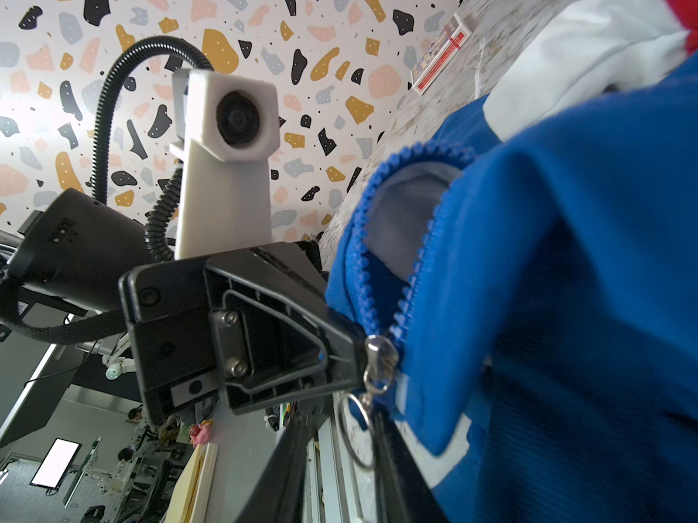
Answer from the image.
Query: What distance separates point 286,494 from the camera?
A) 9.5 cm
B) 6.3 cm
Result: B)
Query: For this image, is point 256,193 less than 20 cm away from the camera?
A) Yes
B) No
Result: A)
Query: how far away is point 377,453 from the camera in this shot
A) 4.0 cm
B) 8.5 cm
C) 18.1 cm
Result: B)
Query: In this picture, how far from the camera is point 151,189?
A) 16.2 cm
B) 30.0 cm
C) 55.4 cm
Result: C)
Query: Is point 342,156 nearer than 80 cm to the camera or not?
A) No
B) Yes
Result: B)
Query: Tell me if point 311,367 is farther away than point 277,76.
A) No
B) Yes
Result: A)
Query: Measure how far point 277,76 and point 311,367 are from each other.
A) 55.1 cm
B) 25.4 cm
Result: A)
